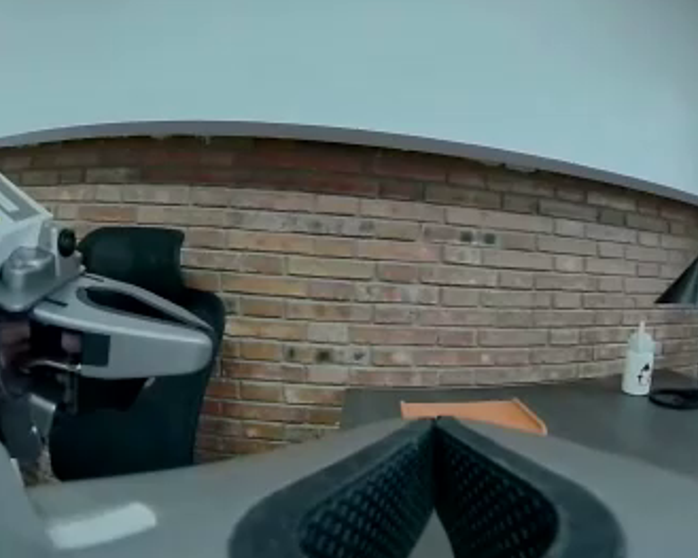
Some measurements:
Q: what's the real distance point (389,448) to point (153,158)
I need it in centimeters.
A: Best guess: 114.6 cm.
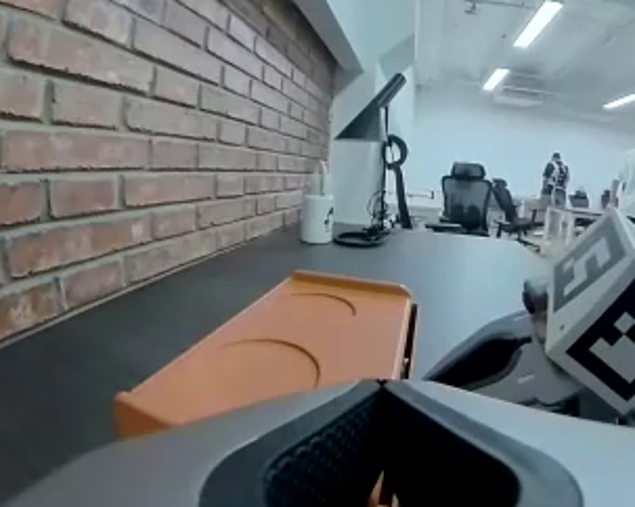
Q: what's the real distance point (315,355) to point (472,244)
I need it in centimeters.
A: Best guess: 88.1 cm.
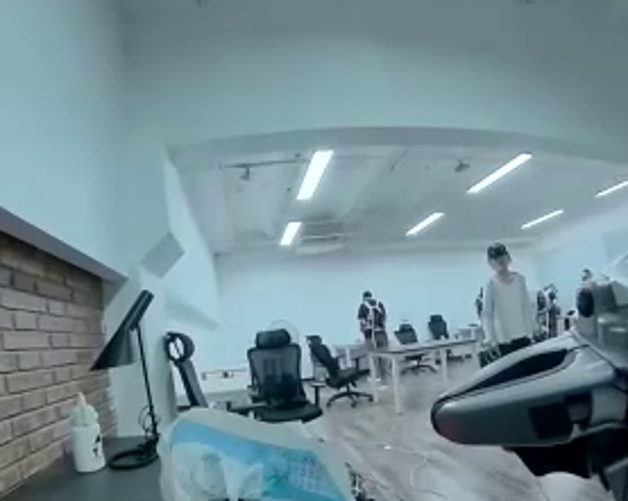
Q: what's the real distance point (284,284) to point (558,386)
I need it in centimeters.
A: Best guess: 502.1 cm.
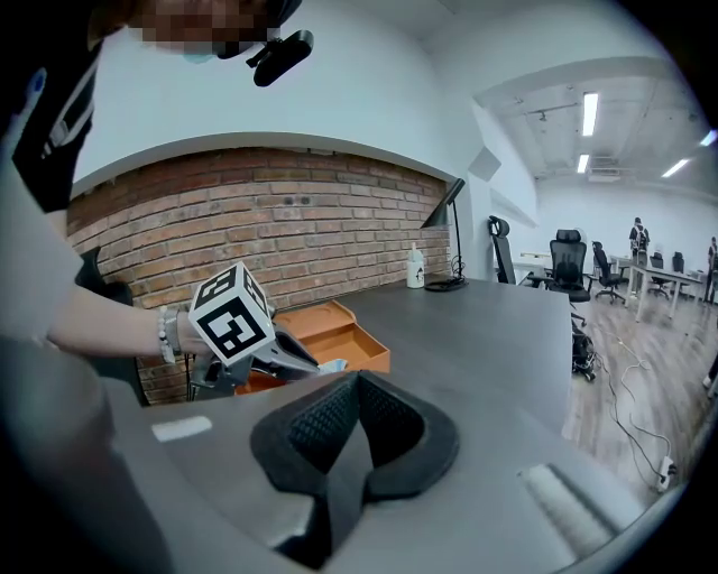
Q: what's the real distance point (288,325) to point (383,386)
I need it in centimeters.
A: Best guess: 32.9 cm.
